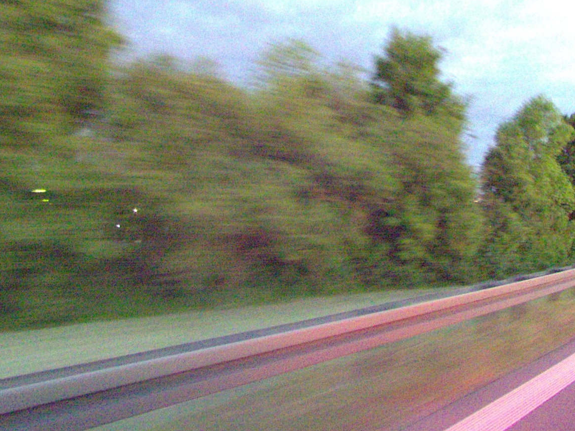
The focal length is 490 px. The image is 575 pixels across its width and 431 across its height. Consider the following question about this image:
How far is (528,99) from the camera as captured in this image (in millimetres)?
25348

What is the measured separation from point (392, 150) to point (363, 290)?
4.43 metres

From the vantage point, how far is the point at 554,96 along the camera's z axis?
23754mm

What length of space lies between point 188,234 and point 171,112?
156 inches

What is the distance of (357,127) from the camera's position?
17.2 meters

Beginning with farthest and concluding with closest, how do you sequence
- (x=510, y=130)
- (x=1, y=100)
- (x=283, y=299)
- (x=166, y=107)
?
(x=510, y=130) > (x=283, y=299) > (x=166, y=107) > (x=1, y=100)

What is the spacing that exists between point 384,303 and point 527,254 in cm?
1257

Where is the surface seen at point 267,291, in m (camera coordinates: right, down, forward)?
(-0.62, 2.17, 14.53)

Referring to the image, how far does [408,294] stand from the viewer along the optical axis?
14.2 m

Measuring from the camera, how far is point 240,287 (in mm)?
13476

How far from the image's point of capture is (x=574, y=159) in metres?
29.3

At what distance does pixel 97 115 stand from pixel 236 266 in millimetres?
6211

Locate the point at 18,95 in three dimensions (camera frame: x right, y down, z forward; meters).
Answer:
(-5.90, -2.52, 10.51)

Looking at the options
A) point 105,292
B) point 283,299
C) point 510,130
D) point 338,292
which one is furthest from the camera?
point 510,130

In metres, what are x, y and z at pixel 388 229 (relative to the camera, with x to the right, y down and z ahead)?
(3.23, 0.42, 16.21)

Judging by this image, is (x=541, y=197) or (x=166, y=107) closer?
(x=166, y=107)

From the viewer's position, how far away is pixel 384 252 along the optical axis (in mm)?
16608

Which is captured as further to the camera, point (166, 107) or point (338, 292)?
point (338, 292)

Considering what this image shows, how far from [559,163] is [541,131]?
14.8 ft

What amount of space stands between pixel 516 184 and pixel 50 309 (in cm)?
1877

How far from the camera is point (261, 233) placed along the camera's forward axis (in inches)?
538

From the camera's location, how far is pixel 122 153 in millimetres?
10842

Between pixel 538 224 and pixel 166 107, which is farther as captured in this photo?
pixel 538 224
